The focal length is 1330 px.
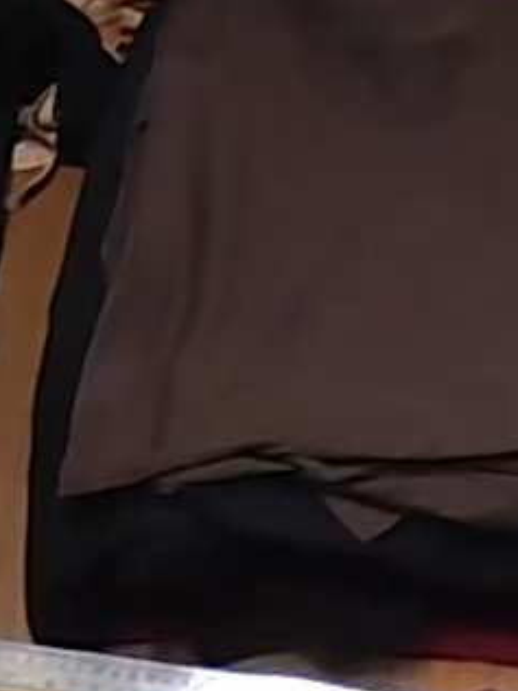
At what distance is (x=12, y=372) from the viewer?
928 millimetres

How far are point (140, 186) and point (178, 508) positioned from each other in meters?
0.242

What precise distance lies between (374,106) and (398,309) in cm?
18.5

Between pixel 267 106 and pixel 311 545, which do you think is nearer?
pixel 311 545

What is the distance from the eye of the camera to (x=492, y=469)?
2.337 ft

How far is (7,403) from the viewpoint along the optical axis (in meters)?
0.913

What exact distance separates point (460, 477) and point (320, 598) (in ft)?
0.352

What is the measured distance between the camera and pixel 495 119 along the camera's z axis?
99.1 centimetres

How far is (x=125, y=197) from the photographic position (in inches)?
33.21

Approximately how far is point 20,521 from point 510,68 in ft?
1.611

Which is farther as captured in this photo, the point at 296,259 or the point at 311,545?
the point at 296,259

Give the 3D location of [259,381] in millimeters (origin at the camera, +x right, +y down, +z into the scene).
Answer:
(0, 20, 773)

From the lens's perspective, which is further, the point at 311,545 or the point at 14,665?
the point at 14,665

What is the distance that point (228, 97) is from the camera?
0.930 metres

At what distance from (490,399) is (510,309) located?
113mm

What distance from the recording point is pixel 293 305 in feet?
2.767

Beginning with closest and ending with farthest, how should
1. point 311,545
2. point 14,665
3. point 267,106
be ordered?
point 311,545, point 14,665, point 267,106

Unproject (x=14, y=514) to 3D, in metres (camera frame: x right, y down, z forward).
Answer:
(-0.152, 0.105, 0.862)

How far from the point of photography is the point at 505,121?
0.998 m

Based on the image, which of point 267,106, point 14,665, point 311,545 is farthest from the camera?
point 267,106

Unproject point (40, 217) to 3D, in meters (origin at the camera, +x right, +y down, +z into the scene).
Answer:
(-0.165, -0.098, 1.024)

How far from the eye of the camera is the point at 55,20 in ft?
3.695

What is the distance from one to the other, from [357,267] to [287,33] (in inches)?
7.78
